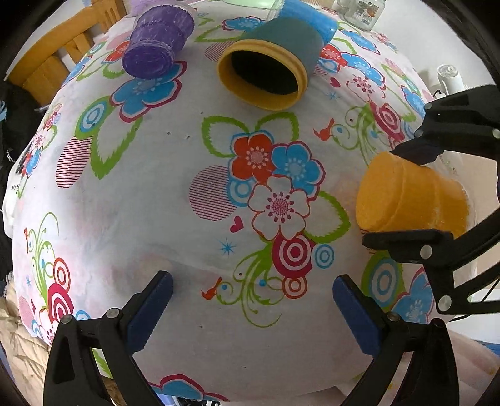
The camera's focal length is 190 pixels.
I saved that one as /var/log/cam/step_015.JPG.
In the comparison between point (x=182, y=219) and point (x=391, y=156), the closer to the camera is point (x=391, y=156).
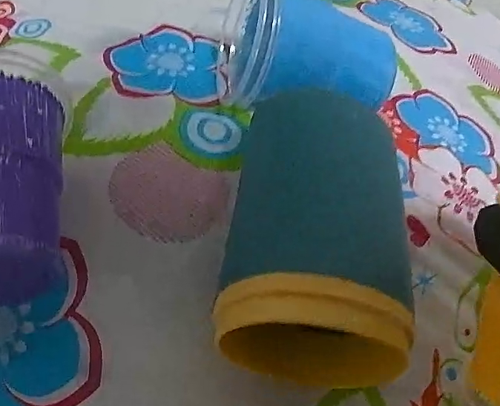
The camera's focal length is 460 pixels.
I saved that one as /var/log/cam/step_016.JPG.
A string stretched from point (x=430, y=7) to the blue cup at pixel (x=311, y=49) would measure 11.2 inches.
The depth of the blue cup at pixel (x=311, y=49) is 8.2 inches.
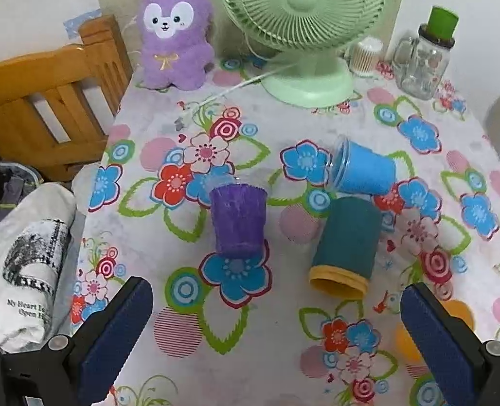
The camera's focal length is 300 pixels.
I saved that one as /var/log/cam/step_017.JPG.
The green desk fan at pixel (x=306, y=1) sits 11.2 inches from the camera.
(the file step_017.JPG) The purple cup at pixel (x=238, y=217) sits 12.5 inches from the camera.
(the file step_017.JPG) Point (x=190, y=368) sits 11.4 inches from the camera.
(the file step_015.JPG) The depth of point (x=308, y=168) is 5.2 inches.
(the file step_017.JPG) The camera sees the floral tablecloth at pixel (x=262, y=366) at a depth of 11.5 inches.
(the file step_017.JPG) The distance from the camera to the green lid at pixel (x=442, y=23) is 14.3 inches.
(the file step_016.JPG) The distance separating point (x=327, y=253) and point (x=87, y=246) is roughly 4.1 inches.
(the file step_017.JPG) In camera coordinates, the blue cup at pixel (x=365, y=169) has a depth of 13.6 inches.
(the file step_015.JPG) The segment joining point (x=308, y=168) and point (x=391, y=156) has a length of 2.4 inches.
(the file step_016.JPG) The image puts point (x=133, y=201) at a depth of 7.8 inches.
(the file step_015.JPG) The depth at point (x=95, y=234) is 4.4 inches.
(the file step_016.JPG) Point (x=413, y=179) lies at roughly 9.5 inches from the camera.
